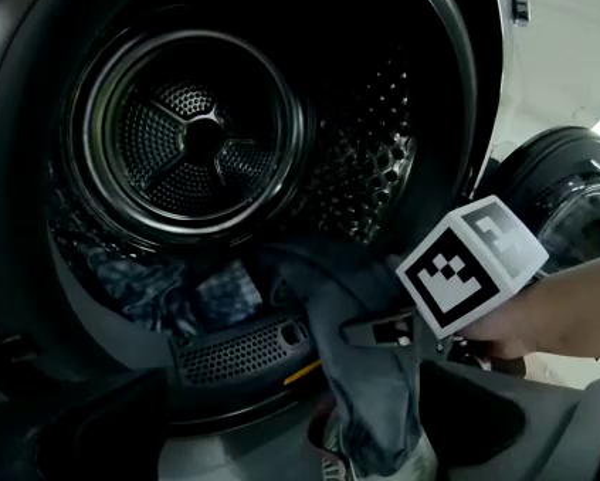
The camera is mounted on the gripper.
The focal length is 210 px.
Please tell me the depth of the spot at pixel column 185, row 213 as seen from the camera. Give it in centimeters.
52.2 cm

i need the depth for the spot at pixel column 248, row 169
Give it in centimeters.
56.9 cm

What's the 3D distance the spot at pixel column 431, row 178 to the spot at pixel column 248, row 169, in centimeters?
44.8 cm

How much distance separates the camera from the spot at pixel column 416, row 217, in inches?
12.1 in

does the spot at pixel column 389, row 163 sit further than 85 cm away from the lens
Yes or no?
no

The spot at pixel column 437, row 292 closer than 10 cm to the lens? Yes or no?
no

